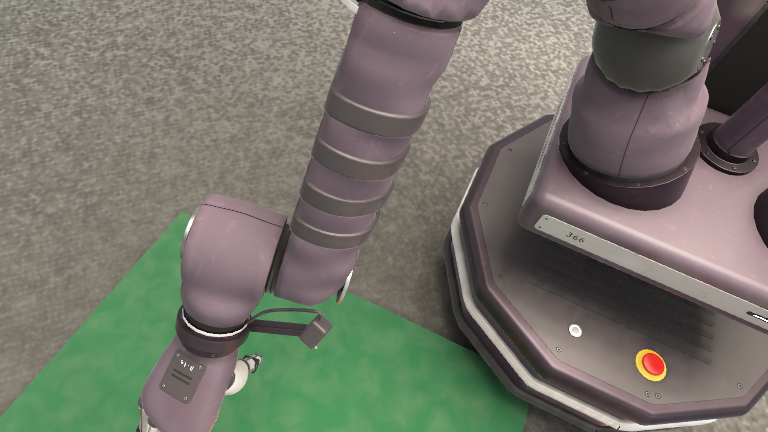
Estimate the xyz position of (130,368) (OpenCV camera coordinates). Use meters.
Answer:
(-0.468, 0.282, 0.870)

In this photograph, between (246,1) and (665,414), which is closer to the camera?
(665,414)

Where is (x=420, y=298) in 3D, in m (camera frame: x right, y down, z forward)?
(0.078, 0.176, 1.006)

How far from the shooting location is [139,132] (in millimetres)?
1144

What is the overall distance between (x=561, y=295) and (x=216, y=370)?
1.807ft

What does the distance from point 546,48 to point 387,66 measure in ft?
4.564

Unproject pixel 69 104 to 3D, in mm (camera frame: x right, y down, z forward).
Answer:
(-776, -275, 1163)

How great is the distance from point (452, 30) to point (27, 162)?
117.6 centimetres

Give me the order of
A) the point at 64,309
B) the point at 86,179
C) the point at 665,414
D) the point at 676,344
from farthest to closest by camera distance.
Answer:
the point at 86,179 → the point at 64,309 → the point at 676,344 → the point at 665,414

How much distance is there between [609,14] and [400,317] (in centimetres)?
71.5

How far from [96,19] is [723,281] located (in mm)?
1560

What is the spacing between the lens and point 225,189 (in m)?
1.089

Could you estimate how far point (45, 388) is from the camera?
839 mm

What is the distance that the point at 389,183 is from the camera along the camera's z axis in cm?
32.7

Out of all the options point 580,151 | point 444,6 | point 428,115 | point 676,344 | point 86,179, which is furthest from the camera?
point 428,115

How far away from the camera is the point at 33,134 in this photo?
1.108m

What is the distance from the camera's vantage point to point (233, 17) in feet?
4.544

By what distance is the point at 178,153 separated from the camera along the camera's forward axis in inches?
44.30

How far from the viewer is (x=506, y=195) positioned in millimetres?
851

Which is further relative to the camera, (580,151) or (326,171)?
(580,151)

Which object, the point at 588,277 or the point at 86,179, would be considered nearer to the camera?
the point at 588,277

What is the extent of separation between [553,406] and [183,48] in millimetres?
1257

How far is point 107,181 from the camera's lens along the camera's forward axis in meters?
1.067
